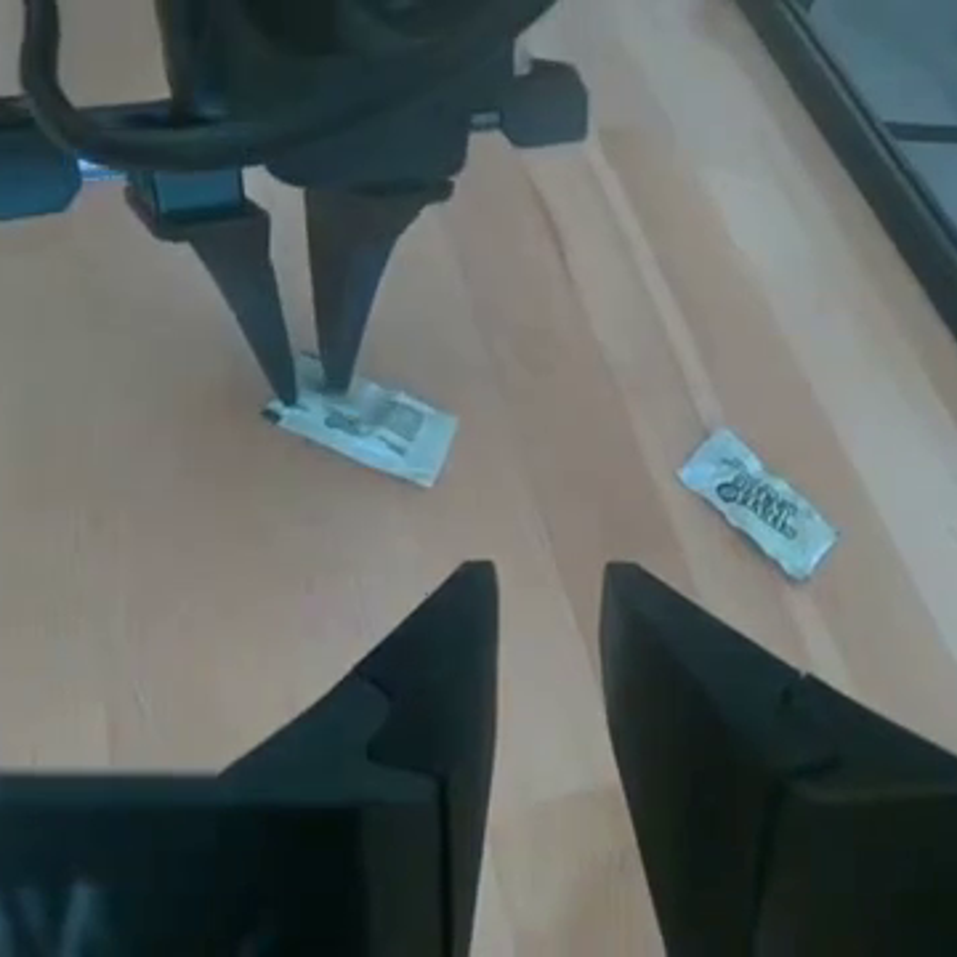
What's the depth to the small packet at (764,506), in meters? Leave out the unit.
0.322
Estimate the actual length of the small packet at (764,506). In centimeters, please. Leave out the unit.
6.1
